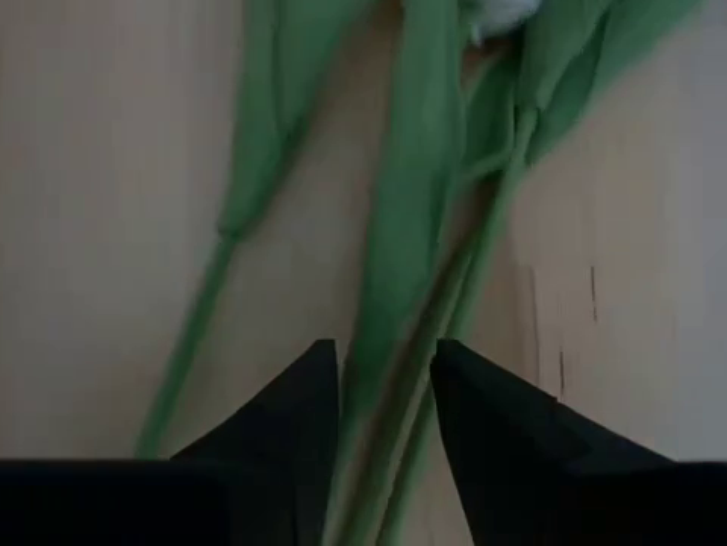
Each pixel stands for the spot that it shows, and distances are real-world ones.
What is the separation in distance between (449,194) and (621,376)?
0.072 meters

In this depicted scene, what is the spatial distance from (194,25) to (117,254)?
0.060 m

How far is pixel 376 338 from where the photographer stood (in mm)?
116

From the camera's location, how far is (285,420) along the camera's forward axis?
0.066 meters

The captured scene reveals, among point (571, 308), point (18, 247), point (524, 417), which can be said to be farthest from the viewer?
point (571, 308)

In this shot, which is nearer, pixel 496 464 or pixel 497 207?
pixel 496 464

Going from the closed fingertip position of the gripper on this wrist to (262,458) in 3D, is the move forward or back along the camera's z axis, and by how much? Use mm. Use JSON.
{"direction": "back", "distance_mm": 53}

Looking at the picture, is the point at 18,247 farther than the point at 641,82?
No

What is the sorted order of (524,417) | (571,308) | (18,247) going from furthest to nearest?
(571,308), (18,247), (524,417)

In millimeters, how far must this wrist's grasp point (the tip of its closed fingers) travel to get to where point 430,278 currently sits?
25

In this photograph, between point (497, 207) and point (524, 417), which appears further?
point (497, 207)

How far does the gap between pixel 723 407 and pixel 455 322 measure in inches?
3.33

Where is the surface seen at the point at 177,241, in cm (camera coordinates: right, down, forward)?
(-4.5, -0.8, 11.7)

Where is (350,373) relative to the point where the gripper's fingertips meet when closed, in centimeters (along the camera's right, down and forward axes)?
(-0.9, 0.5, 0.8)

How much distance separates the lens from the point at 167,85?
0.391 ft

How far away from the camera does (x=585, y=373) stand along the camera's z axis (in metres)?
0.136

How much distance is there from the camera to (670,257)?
0.462 feet

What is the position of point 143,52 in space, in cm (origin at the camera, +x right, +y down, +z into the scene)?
(-5.5, -5.5, 11.9)

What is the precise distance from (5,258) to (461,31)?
4.79 inches

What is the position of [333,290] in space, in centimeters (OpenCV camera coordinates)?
(-0.7, 0.4, 12.2)

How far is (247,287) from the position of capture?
0.119 metres

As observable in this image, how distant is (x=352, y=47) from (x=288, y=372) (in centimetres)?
8.5

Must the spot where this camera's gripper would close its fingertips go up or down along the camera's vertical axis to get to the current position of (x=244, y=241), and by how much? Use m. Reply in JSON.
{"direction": "up", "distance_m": 0.027}

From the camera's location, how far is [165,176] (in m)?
0.118

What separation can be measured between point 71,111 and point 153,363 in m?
0.064

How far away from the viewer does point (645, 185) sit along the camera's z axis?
140 millimetres

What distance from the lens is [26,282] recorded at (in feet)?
0.366
